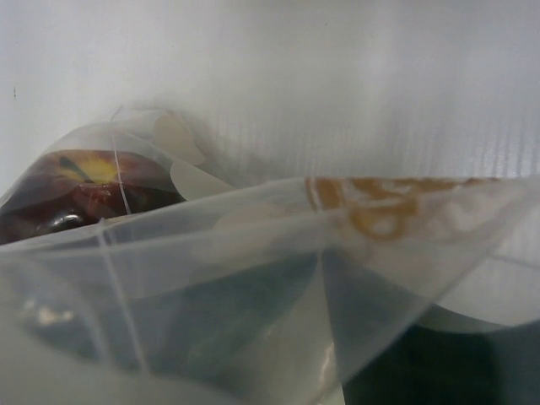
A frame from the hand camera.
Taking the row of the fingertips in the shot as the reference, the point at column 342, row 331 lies below it.
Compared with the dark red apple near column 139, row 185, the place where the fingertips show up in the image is lower.
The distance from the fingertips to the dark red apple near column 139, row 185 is 59 mm.
